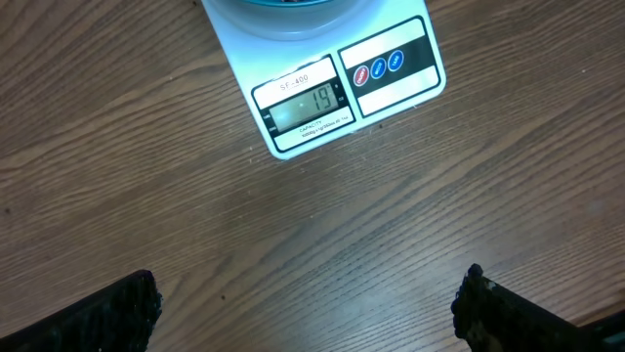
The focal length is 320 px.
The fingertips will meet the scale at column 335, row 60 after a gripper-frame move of 1.7 centimeters to the right, 4.6 centimeters up and 18.8 centimeters forward.
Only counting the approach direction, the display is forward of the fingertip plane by 18.2 centimeters.
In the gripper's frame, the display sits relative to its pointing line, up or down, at 1.4 centimeters up.
